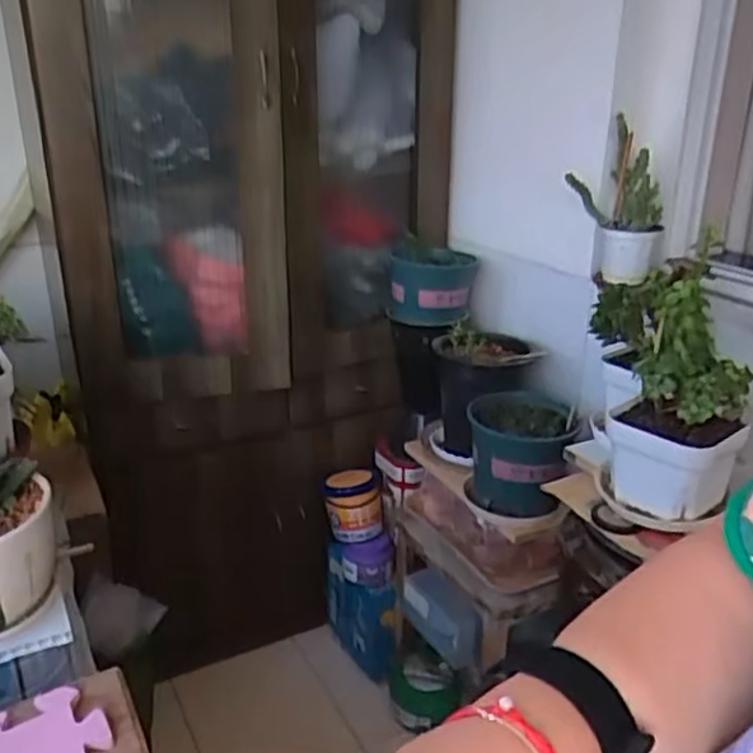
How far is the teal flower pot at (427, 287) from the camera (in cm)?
165.0
